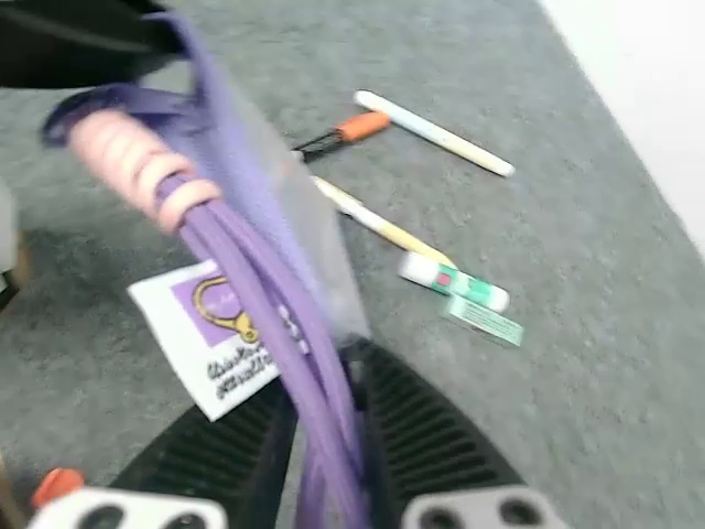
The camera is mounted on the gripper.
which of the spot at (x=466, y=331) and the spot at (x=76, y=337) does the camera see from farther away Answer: The spot at (x=466, y=331) is more distant.
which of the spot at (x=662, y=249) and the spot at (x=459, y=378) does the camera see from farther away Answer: The spot at (x=662, y=249) is more distant.
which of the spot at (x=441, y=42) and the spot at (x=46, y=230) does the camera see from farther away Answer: The spot at (x=441, y=42) is more distant.
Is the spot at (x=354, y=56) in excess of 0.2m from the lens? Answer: yes
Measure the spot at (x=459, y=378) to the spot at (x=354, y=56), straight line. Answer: Best guess: 0.263m.
